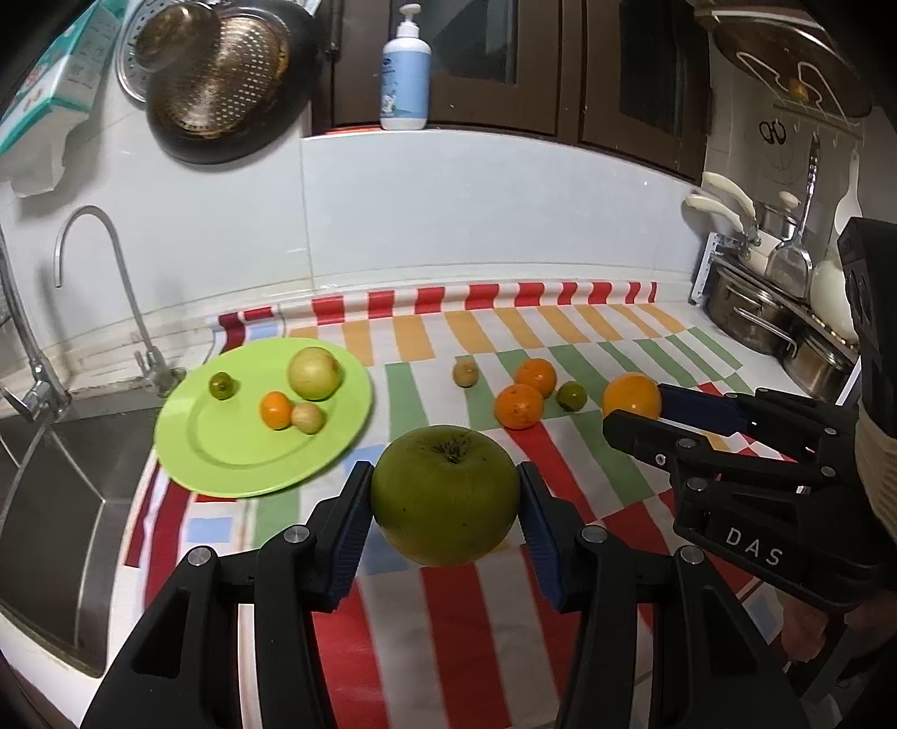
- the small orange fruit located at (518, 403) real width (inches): 1.7
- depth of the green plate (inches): 9.9
